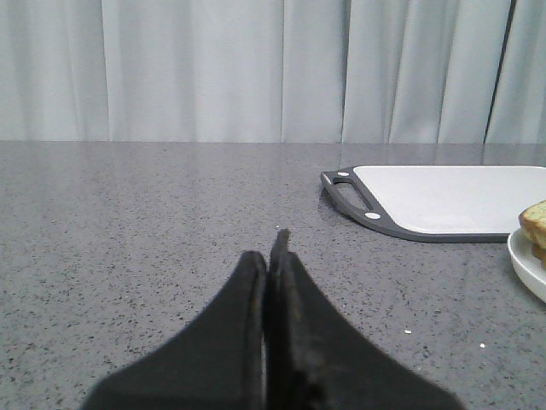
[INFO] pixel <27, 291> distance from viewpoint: 30.5 cm
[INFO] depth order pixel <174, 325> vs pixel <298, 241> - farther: Pixel <298, 241>
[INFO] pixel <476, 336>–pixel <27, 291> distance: 30.9 cm
